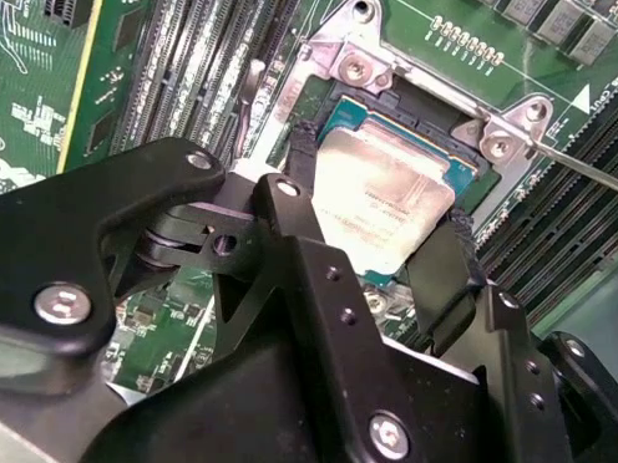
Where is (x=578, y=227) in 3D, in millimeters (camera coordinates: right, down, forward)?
(87, -1, 155)

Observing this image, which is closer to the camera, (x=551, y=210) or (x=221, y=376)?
(x=221, y=376)

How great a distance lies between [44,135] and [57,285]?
110 millimetres

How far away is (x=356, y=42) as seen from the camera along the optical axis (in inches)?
5.03

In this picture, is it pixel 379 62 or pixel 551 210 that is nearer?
pixel 379 62

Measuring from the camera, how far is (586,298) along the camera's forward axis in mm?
172

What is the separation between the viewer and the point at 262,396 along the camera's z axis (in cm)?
6.6

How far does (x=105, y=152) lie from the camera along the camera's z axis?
146 millimetres

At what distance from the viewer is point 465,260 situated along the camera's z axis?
130 millimetres

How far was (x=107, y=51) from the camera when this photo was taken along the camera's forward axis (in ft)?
0.374

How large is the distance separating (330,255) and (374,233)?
65mm

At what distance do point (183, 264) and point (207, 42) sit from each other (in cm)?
6.4

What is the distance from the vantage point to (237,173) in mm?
117

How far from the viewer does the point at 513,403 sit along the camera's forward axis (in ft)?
0.259

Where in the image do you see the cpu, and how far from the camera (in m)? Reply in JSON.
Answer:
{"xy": [378, 202], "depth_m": 0.145}

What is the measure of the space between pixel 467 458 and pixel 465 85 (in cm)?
9.8

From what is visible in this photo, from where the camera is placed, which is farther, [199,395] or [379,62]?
[379,62]

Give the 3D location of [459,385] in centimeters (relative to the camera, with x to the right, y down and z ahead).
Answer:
(2.7, 2.8, 8.7)
